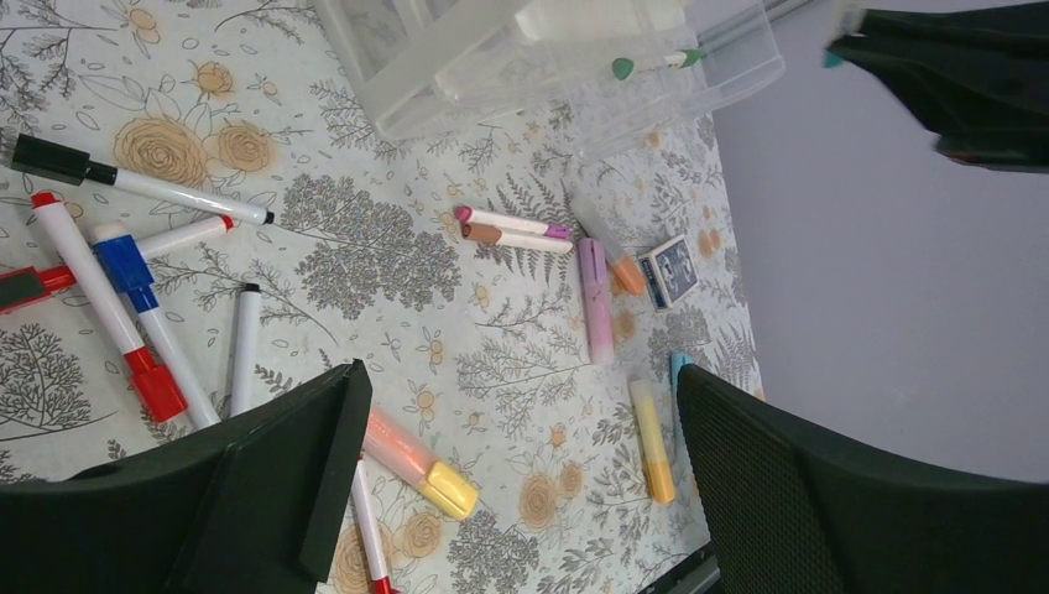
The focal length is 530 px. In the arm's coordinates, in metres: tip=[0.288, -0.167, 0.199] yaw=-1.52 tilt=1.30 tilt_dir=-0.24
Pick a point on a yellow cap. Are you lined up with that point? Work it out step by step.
Yellow cap: pixel (445, 489)
Where the gripper would land if it went straight down: (260, 414)
Offset right in the picture ~ 0.110 m
Offset up in the picture ~ -0.038 m
Picture right, in the arm's axes = (cos(yaw), sin(yaw)) = (cos(-1.52), sin(-1.52)) = (0.051, -0.999)
Picture up, in the arm's axes = (-sin(yaw), cos(yaw)) = (0.999, 0.051)
Move = offset right * picture right + offset up * picture up = 0.110 * (0.051, -0.999) + (-0.038) * (0.999, 0.051) = (-0.032, -0.112) m
Target = tip + move = (0.288, -0.167) + (-0.032, -0.112) = (0.256, -0.279) m
Length of the move = sqrt((-0.032)**2 + (-0.112)**2) = 0.116 m
Lined up (within 0.02 m)? 0.116 >= 0.02, so no
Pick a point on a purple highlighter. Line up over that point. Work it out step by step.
Purple highlighter: pixel (591, 253)
Where the gripper would land if it went straight down: (260, 414)
Offset right in the picture ~ 0.264 m
Offset up in the picture ~ 0.166 m
Picture right, in the arm's axes = (cos(yaw), sin(yaw)) = (cos(-1.52), sin(-1.52)) = (0.051, -0.999)
Picture up, in the arm's axes = (-sin(yaw), cos(yaw)) = (0.999, 0.051)
Move = offset right * picture right + offset up * picture up = 0.264 * (0.051, -0.999) + 0.166 * (0.999, 0.051) = (0.179, -0.255) m
Target = tip + move = (0.288, -0.167) + (0.179, -0.255) = (0.467, -0.422) m
Length of the move = sqrt(0.179**2 + (-0.255)**2) = 0.312 m
Already lined up (within 0.02 m)? 0.312 >= 0.02, so no
